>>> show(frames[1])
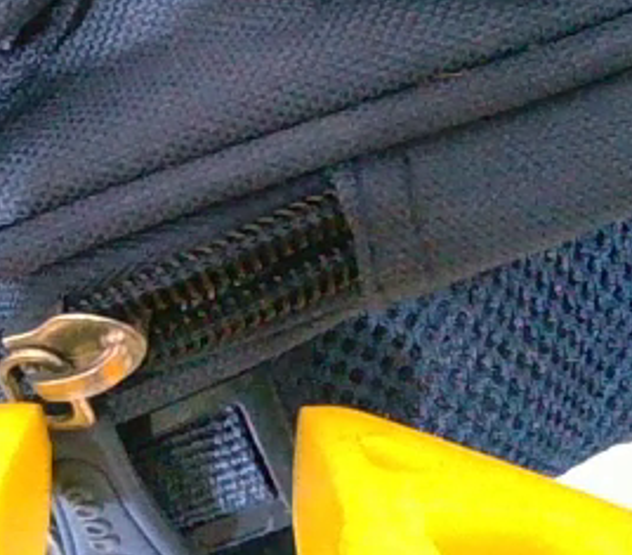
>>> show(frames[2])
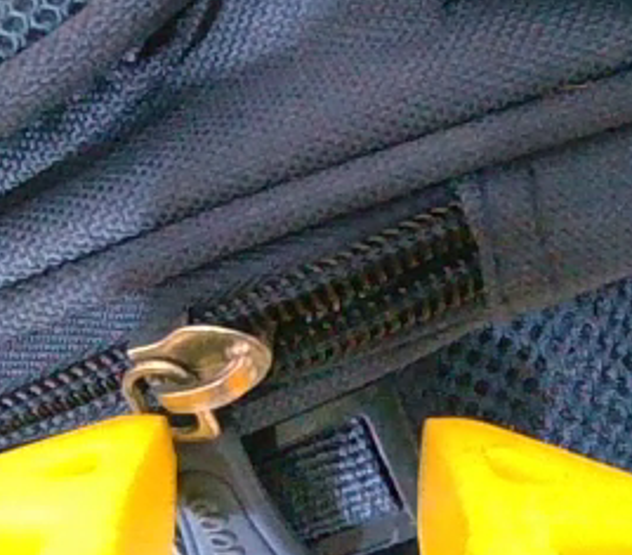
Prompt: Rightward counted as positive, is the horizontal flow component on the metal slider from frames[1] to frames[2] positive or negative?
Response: positive

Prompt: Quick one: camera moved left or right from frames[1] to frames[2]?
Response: left

